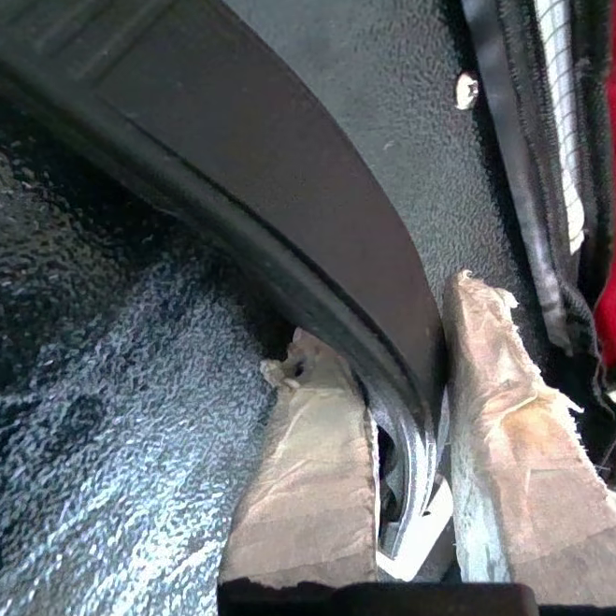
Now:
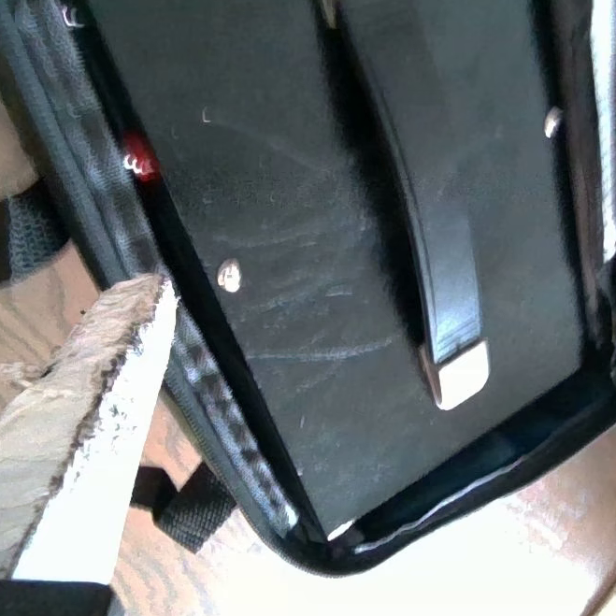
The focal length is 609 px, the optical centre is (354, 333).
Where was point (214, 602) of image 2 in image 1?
out of view
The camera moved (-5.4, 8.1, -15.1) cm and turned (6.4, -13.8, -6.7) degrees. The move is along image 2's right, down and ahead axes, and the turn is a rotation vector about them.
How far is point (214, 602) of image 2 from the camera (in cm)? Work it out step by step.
In image 1: out of view, so can't triangulate
Depth by eye ≈ 42.0 cm
